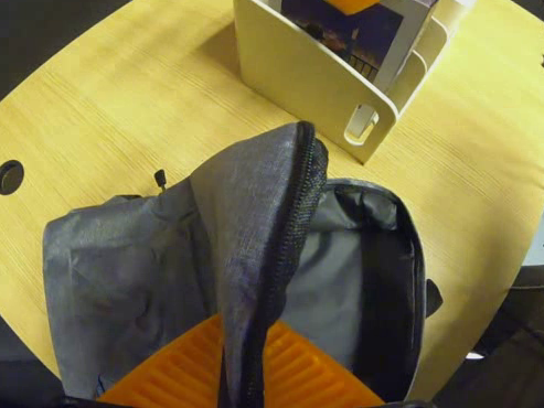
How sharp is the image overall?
Slightly soft and grainy
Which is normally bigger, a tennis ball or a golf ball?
A tennis ball is normally bigger than a golf ball.
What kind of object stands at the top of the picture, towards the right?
It is a cream-coloured rack or file holder with a cut-out handle.
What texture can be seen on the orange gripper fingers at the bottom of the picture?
They have a pattern of raised parallel ridges.
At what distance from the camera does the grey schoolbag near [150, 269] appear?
34.5 centimetres
